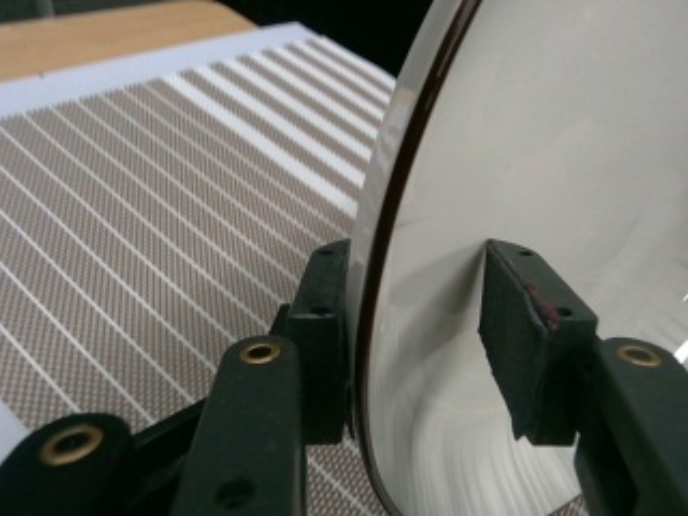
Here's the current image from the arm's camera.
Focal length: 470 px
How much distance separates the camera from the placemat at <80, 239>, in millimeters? Around 191mm.
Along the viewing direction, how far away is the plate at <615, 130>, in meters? Approximately 0.112m.
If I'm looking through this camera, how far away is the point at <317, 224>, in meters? Roughly 0.223m.
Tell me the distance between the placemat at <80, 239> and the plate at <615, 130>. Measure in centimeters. approx 19.2cm
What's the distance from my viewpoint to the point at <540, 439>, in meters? 0.074m.
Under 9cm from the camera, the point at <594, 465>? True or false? true
